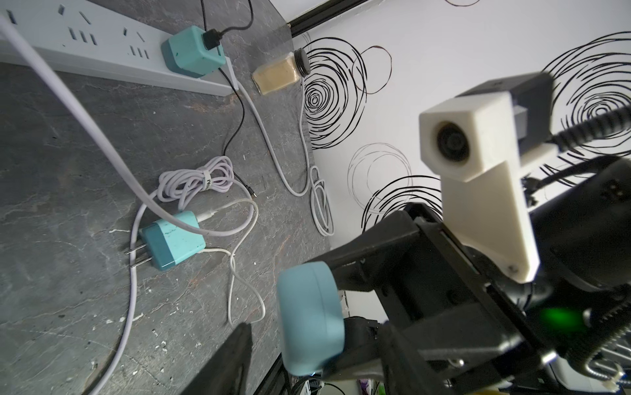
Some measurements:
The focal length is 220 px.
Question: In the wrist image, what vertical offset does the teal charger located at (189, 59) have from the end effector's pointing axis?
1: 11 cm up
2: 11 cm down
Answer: 1

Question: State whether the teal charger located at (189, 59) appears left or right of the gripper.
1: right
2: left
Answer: 2

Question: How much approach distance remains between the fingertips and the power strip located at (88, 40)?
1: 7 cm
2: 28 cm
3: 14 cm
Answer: 3

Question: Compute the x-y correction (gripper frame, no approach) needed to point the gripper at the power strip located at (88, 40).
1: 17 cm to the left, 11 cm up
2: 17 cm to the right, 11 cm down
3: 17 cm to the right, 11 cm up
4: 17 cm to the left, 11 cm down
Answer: 1

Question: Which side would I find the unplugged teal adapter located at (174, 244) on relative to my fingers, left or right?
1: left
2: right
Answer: 1

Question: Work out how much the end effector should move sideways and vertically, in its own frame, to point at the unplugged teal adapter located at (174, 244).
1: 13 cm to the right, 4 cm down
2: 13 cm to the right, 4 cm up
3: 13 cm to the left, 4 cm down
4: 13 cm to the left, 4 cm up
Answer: 3

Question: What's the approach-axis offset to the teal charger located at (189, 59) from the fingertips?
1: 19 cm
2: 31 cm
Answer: 1

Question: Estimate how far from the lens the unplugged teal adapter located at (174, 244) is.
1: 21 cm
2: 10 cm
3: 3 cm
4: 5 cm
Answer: 1

